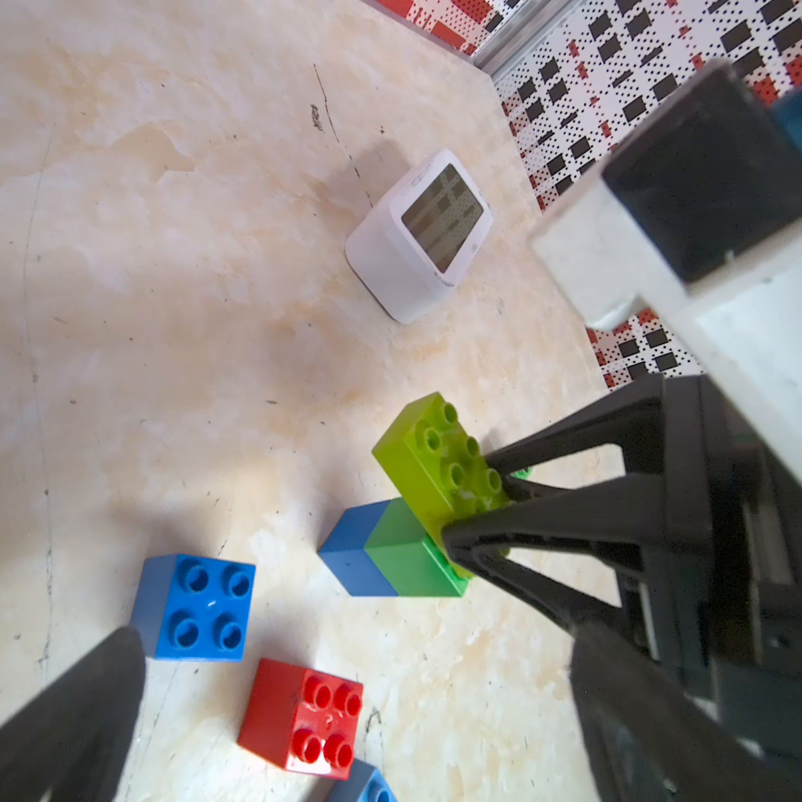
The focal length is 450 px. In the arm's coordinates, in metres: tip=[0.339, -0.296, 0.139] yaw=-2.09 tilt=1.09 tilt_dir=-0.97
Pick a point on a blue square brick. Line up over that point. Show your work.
Blue square brick: at (194, 606)
Spot straight below the gripper: (197, 644)
Error right in the picture ≈ -0.003 m
Error up in the picture ≈ 0.011 m
Picture right, in the arm's axes = (cos(yaw), sin(yaw)) = (cos(-2.09), sin(-2.09)) = (-0.496, -0.868)
Picture up, in the arm's axes = (-sin(yaw), cos(yaw)) = (0.868, -0.496)
Move = error right · picture right + error up · picture up = -0.003 · (-0.496, -0.868) + 0.011 · (0.868, -0.496) = (0.011, -0.003) m
Goal = tip + move = (0.339, -0.296) + (0.011, -0.003) = (0.350, -0.299) m
Length of the move = √(0.011² + (-0.003)²) = 0.011 m
Lined up already (within 0.02 m)? 0.011 < 0.02, so yes
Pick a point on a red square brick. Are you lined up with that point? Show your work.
Red square brick: at (301, 716)
Spot straight below the gripper: (197, 644)
Error right in the picture ≈ 0.046 m
Error up in the picture ≈ -0.024 m
Picture right, in the arm's axes = (cos(yaw), sin(yaw)) = (cos(-2.09), sin(-2.09)) = (-0.496, -0.868)
Picture up, in the arm's axes = (-sin(yaw), cos(yaw)) = (0.868, -0.496)
Move = error right · picture right + error up · picture up = 0.046 · (-0.496, -0.868) + (-0.024) · (0.868, -0.496) = (-0.044, -0.028) m
Goal = tip + move = (0.339, -0.296) + (-0.044, -0.028) = (0.295, -0.324) m
Length of the move = √((-0.044)² + (-0.028)²) = 0.052 m
Lined up (within 0.02 m)? 0.052 ≥ 0.02, so no
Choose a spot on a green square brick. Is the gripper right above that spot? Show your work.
Green square brick: at (408, 563)
Spot straight below the gripper: (197, 644)
Error right in the picture ≈ 0.080 m
Error up in the picture ≈ 0.029 m
Picture right, in the arm's axes = (cos(yaw), sin(yaw)) = (cos(-2.09), sin(-2.09)) = (-0.496, -0.868)
Picture up, in the arm's axes = (-sin(yaw), cos(yaw)) = (0.868, -0.496)
Move = error right · picture right + error up · picture up = 0.080 · (-0.496, -0.868) + 0.029 · (0.868, -0.496) = (-0.015, -0.084) m
Goal = tip + move = (0.339, -0.296) + (-0.015, -0.084) = (0.324, -0.380) m
Length of the move = √((-0.015)² + (-0.084)²) = 0.085 m
Lined up (within 0.02 m)? 0.085 ≥ 0.02, so no
